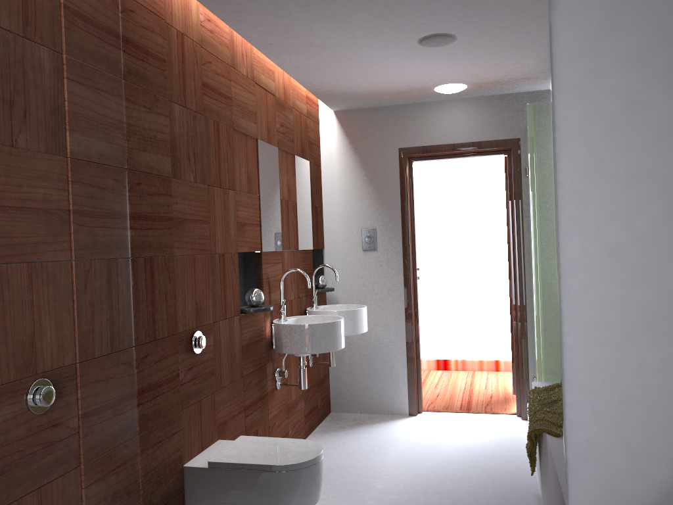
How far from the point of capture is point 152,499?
81.9 inches

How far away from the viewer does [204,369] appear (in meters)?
2.02

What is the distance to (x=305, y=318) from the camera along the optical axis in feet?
6.29

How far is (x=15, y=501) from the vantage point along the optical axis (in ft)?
5.12

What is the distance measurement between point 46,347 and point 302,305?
77cm

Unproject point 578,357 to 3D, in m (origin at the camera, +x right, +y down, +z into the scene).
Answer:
(0.71, 0.31, 1.72)

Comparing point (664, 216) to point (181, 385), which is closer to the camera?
point (664, 216)

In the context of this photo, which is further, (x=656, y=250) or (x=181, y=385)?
(x=181, y=385)

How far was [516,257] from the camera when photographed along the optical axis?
1741 millimetres

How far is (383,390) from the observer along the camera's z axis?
186cm

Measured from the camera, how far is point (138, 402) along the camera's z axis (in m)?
2.09

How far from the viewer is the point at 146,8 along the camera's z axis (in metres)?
2.05

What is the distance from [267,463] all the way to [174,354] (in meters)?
0.49

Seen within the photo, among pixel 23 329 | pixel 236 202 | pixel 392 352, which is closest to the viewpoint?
pixel 23 329

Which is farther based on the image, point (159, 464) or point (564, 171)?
point (159, 464)

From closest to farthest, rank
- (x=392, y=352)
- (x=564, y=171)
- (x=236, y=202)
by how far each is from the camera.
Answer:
(x=564, y=171), (x=392, y=352), (x=236, y=202)

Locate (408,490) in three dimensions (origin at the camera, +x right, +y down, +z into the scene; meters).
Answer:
(0.23, 0.75, 1.84)

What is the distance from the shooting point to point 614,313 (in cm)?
169

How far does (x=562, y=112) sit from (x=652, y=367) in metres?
0.78

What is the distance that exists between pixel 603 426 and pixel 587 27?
1.16 metres

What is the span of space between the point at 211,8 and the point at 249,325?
108 cm

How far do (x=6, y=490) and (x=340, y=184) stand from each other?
49.9 inches

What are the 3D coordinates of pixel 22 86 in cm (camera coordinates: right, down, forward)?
(-88, -46, 163)
